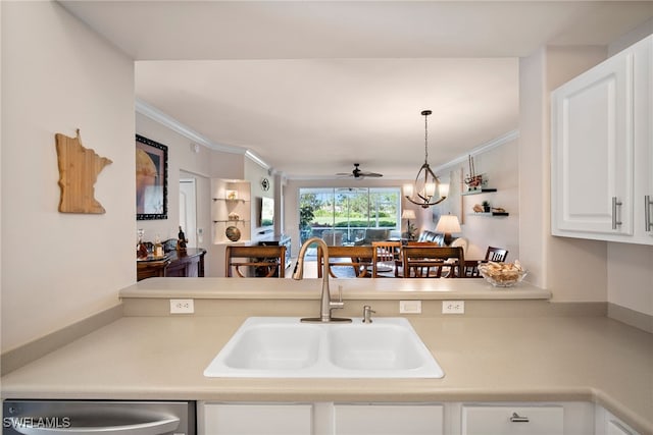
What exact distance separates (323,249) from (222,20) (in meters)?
1.15

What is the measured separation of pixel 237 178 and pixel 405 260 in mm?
3518

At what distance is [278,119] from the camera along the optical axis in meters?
3.76

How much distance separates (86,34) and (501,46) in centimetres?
200

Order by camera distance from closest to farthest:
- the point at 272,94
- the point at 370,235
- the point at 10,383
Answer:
1. the point at 10,383
2. the point at 272,94
3. the point at 370,235

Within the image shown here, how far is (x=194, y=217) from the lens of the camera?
15.5ft

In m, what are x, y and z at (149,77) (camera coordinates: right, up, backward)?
(-1.49, 1.17, -2.63)

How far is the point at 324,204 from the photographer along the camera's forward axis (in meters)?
9.51

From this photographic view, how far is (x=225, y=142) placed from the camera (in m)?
4.89

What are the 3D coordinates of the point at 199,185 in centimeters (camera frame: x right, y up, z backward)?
(-196, 49, -482)

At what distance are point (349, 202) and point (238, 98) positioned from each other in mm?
6672

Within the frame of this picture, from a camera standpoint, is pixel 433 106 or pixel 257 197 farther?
pixel 257 197

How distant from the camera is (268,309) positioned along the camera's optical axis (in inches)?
62.7

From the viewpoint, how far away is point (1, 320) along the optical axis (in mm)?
1030

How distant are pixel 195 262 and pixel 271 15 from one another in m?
2.94

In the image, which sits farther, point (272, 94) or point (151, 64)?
point (272, 94)

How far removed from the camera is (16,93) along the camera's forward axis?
1.07 meters

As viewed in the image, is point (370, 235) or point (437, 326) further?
point (370, 235)

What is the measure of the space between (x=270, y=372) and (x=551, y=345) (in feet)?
3.56

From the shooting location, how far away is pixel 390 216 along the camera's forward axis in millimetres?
9531

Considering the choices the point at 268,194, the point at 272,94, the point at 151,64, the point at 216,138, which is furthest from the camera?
the point at 268,194

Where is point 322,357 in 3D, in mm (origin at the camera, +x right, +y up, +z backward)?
(-13, -517, -1157)

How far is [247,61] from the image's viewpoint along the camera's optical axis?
2.38 meters
